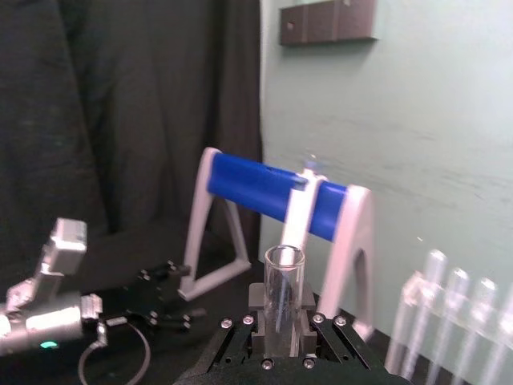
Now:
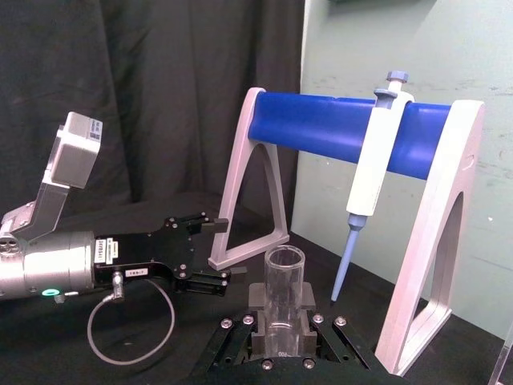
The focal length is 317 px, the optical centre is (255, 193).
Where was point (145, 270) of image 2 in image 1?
[123, 318]
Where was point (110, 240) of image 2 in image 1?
[93, 296]
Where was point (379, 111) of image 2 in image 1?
[296, 192]
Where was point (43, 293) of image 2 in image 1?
[42, 345]
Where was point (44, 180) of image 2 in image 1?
[43, 271]
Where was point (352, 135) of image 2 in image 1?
[282, 201]
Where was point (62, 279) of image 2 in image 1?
[57, 334]
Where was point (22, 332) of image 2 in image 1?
[21, 371]
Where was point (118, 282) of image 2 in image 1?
[102, 332]
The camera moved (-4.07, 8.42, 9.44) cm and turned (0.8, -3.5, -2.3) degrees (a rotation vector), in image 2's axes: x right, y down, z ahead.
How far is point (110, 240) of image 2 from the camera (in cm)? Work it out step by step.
Match in image 1: (93, 296)
Lens distortion: small
Without the rotation = (93, 296) rotated by (-0.8, 3.5, 2.3) degrees = (112, 292)
Shift in y = 292 - 240 = 52 px
Pixels from centre = 292 - 193 = 99 px
Depth = (focal length * move down - pixels from centre * move ahead) / shift = (317 * 8.42 - 99 * 9.44) / 52 = (2669.14 - 934.56) / 52 = 1734.58 / 52 = 33.4 cm
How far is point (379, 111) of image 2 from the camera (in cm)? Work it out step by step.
Match in image 1: (296, 192)
Lens distortion: small
Without the rotation = (296, 192) rotated by (-0.8, 3.5, 2.3) degrees = (316, 198)
Shift in y = 198 - 111 = 87 px
Pixels from centre = 198 - 193 = 5 px
Depth = (focal length * move down - pixels from centre * move ahead) / shift = (317 * 8.42 - 5 * 9.44) / 87 = (2669.14 - 47.2) / 87 = 2621.94 / 87 = 30.1 cm
